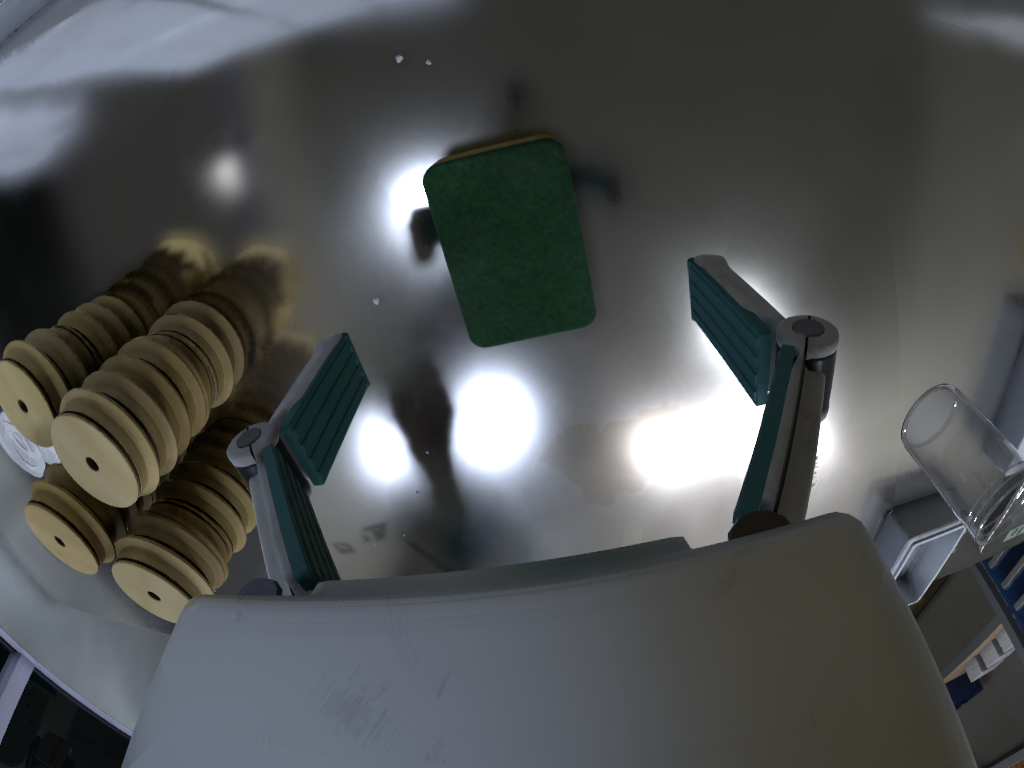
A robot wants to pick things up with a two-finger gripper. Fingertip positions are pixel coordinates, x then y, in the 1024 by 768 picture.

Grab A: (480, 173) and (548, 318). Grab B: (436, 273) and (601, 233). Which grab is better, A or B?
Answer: B

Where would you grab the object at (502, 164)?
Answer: [[431, 255], [598, 218]]

